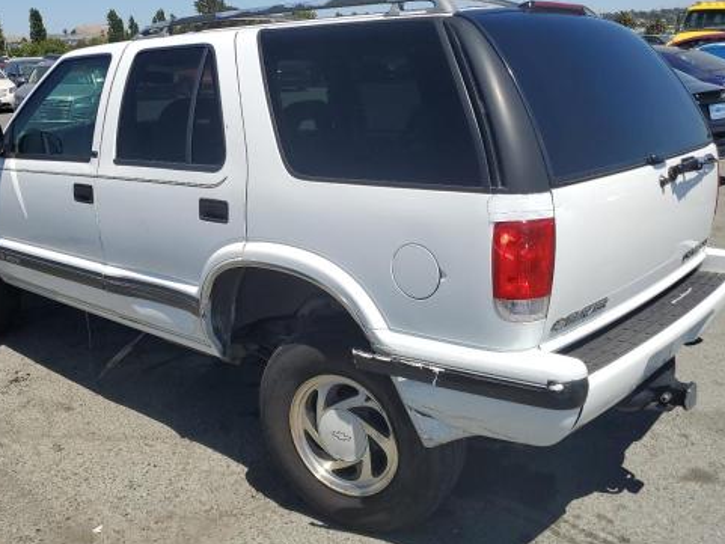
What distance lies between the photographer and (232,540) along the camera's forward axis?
295cm

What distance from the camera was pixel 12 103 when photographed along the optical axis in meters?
21.7

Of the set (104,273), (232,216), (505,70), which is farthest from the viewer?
(104,273)

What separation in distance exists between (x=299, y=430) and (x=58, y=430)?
1.47 m

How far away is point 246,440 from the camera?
369cm

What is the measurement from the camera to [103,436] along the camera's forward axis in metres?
3.72

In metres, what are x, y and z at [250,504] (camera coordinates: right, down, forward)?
(-0.47, 0.97, 3.18)

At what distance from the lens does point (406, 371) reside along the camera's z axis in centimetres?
257

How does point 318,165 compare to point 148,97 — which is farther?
point 148,97

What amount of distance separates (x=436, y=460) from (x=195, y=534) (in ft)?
3.32

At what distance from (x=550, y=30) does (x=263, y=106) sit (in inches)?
45.2

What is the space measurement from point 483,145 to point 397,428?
3.48 feet

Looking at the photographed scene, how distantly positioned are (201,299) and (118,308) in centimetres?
72

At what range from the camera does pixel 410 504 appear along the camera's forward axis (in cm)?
284

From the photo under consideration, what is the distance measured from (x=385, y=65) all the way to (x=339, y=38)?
23cm

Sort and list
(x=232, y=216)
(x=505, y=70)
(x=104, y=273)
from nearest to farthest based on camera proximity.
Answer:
1. (x=505, y=70)
2. (x=232, y=216)
3. (x=104, y=273)

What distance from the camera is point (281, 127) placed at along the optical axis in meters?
2.92

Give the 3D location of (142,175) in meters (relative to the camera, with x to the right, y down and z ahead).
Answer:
(-1.01, -0.44, 3.39)

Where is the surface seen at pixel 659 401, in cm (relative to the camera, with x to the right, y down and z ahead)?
(113, 49, 297)

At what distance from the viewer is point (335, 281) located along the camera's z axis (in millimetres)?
2689

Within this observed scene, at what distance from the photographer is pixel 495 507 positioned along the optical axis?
10.3 ft

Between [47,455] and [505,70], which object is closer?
[505,70]
